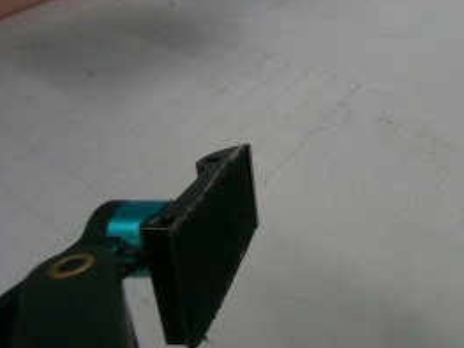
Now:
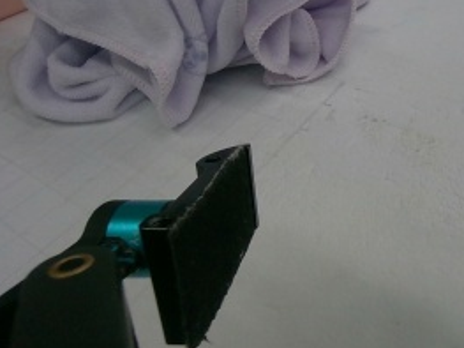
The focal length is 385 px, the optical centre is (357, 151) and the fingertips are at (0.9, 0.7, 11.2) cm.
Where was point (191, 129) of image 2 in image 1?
[209, 125]
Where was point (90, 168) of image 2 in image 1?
[112, 159]
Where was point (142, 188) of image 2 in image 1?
[164, 180]
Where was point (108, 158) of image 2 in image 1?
[129, 150]
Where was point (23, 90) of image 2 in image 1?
[46, 81]
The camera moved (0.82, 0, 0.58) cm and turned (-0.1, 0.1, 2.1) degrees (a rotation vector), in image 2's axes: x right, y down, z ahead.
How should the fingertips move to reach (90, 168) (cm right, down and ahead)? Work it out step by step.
Same point in image 1: (112, 159)
Lens distortion: small
Without the rotation = (112, 159) rotated by (0.1, -0.1, -2.1) degrees = (112, 167)
Shift in x = 112 − 90 = 22 px
Pixels from centre = 112 − 357 = -245 px
Depth = (focal length × move right − pixels from centre × move ahead) ÷ shift = (385 × 0.82 − (-245) × 0.58) ÷ 22 = (315.7 − (-142.1)) ÷ 22 = 457.8 ÷ 22 = 20.8 cm
Right of the camera ≈ -14.6 cm
Down from the camera ≈ 0.9 cm
From the fingertips = (right, down, depth) − fingertips = (-14.6, 0.9, 20.8) − (0.9, 0.7, 11.2) = (-15.5, 0.2, 9.6) cm
Between the fingers? no
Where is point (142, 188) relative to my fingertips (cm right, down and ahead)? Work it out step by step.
Same point in image 1: (164, 180)
Lens distortion: small
Without the rotation = (164, 180) rotated by (0.1, -0.1, -2.1) degrees = (164, 186)
Shift in x = 164 − 142 = 22 px
Pixels from centre = 164 − 357 = -193 px
Depth = (focal length × move right − pixels from centre × move ahead) ÷ shift = (385 × 0.82 − (-193) × 0.58) ÷ 22 = (315.7 − (-111.94)) ÷ 22 = 427.64 ÷ 22 = 19.4 cm
Right of the camera = (x − centre x) × depth ÷ focal length = (142 − 357) × 19.4 ÷ 385 = -10.8 cm
Down from the camera = (y − centre y) × depth ÷ focal length = (188 − 151) × 19.4 ÷ 385 = 1.9 cm
From the fingertips = (right, down, depth) − fingertips = (-10.8, 1.9, 19.4) − (0.9, 0.7, 11.2) = (-11.7, 1.2, 8.2) cm
Between the fingers? no
